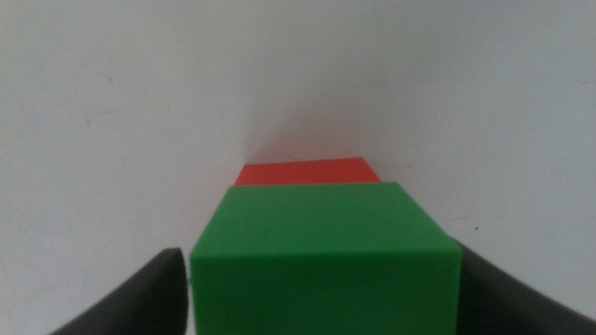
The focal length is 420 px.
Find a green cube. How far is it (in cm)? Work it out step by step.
Position in the image: (323, 259)
Opposite edges: (191, 258), (460, 258)
Apparent size = 460 - 191 = 269 px
Real size ≈ 6.1 cm
Distance = focal length * real size / apparent size = 420 * 6.1 / 269 = 9.5 cm
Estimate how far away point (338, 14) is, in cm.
16.0
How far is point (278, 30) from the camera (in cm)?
16.0
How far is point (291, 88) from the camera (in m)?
0.165
